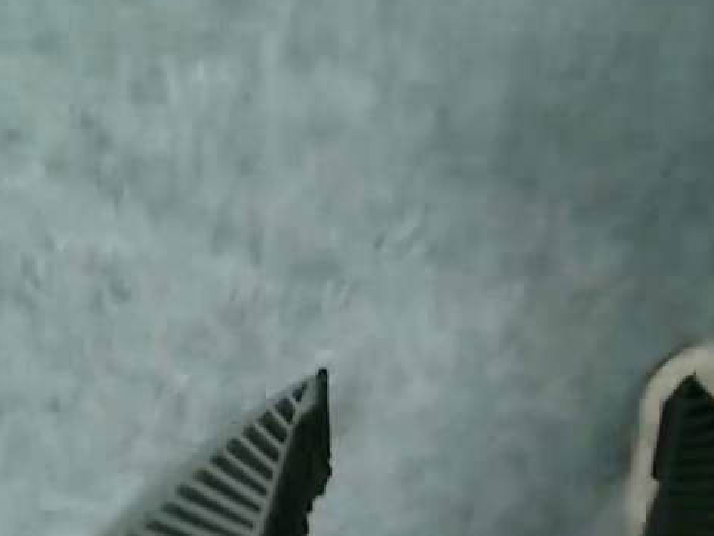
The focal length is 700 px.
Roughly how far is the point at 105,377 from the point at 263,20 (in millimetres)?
112

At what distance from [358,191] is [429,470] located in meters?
0.095

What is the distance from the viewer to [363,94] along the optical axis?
0.165 meters

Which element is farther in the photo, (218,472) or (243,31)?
(243,31)

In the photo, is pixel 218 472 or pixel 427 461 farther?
pixel 427 461

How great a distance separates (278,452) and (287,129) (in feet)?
0.291

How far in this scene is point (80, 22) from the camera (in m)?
0.159

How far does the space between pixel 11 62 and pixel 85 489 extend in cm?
13.0

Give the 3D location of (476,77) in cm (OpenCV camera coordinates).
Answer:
(2.8, -4.4, 16.2)

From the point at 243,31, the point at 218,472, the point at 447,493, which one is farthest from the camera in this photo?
the point at 447,493

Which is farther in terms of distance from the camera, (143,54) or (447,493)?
(447,493)

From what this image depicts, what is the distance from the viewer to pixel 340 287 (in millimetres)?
190

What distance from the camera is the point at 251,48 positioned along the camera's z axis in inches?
6.30

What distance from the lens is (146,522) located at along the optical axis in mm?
90

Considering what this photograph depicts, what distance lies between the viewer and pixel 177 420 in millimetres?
210

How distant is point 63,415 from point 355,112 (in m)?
0.127

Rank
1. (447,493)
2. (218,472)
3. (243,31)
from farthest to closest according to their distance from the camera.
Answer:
(447,493) → (243,31) → (218,472)

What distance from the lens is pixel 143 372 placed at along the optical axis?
0.203m

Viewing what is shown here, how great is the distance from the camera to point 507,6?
0.155 m

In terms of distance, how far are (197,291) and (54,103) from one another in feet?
0.190

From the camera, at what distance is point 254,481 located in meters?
0.098

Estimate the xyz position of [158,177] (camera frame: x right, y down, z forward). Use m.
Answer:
(-0.049, -0.023, 0.176)

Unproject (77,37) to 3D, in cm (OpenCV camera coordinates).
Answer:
(-6.3, -5.2, 16.0)
